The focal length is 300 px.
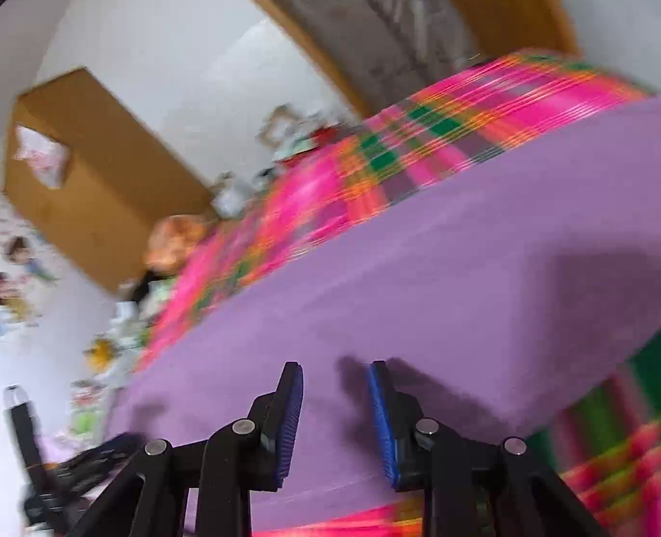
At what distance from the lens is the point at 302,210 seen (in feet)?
1.095

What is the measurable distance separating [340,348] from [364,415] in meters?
0.044

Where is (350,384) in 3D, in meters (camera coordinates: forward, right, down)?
(0.139, 0.010, 0.058)

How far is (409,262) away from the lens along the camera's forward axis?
165 millimetres

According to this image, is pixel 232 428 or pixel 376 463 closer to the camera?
pixel 232 428

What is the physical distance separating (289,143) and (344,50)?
0.661 m

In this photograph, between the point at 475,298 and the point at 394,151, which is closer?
the point at 475,298

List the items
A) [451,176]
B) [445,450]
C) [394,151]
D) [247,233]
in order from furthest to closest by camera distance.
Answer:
[247,233] → [394,151] → [451,176] → [445,450]

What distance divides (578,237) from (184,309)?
457 millimetres

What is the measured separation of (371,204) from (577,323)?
0.187 m

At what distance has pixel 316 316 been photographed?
18.7 cm

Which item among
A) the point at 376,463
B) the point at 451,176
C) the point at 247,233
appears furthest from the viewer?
the point at 247,233

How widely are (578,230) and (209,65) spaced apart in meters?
1.659

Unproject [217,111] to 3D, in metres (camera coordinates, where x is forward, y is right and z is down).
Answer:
(1.353, -0.606, -0.860)

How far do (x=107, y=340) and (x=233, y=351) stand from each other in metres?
1.568

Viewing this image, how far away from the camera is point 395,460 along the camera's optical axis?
0.065m

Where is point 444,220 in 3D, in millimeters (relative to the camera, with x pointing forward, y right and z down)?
(167, 68, -30)

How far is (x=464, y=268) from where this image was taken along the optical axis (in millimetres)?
140

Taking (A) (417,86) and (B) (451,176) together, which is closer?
(B) (451,176)

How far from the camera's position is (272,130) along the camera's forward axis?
1315 millimetres

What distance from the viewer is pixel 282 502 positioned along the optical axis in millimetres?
113

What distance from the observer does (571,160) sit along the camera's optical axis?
12.8 cm

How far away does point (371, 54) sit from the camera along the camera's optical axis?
1304mm
